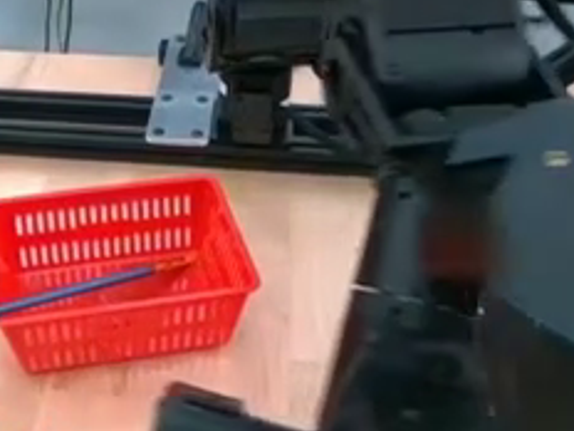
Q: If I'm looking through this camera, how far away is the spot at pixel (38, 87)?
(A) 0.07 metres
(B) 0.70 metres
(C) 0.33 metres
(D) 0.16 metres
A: (B)
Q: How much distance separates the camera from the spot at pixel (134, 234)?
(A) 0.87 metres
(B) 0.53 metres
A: (B)
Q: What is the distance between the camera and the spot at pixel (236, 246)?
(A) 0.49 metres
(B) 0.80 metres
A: (A)
